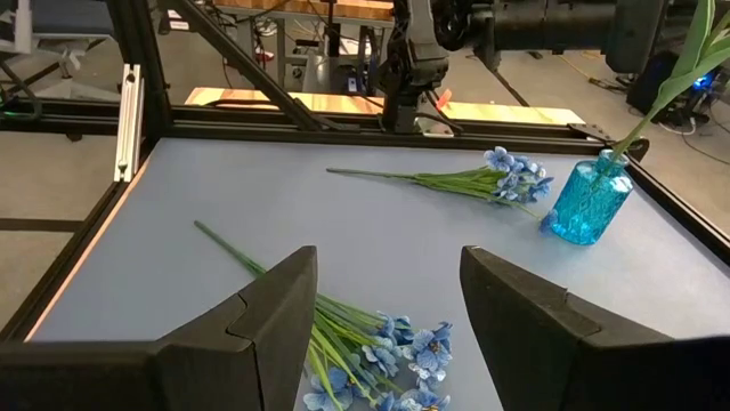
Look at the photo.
**Question:** Looking at the gripper, is the blue vase near 597,190 off to its left or its right?
**Answer:** right

**Question:** Would the hand remain short of the blue vase near 597,190 following a 100 mm forward move along its axis?
**Answer:** yes

